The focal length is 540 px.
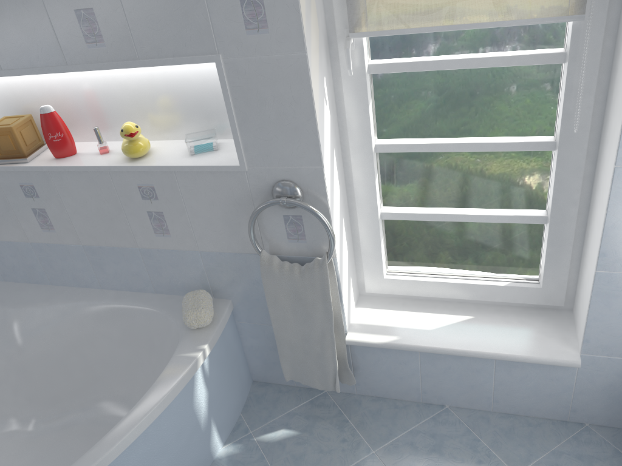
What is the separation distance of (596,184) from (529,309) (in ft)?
1.80

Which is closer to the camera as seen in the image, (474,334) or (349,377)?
(474,334)

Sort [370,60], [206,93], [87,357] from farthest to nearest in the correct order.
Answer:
[87,357], [206,93], [370,60]

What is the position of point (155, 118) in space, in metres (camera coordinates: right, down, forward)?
(-0.54, -0.40, 1.88)

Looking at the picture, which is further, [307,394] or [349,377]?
[307,394]

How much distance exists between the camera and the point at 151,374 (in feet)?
6.88

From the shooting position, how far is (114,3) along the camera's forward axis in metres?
1.47

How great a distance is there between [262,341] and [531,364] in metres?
0.97

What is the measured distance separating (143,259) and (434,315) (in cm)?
110

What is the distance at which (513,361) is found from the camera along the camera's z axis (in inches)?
69.0

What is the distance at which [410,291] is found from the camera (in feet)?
6.55

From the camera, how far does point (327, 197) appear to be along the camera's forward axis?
1638mm

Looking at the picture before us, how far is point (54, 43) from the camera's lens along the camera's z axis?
1.59 meters

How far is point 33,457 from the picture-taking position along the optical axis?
2.06 metres

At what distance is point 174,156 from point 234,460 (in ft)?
3.63

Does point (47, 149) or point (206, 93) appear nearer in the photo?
point (206, 93)

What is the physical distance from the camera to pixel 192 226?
185 cm

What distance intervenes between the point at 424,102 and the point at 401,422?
1.15 metres

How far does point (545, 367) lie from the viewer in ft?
5.83

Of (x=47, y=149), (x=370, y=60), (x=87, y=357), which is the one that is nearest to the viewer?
(x=370, y=60)

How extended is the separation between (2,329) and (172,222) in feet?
2.99

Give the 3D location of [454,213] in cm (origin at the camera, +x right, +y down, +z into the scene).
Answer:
(47, -6, 178)

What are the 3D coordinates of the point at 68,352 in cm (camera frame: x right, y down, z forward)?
(-97, 48, 215)
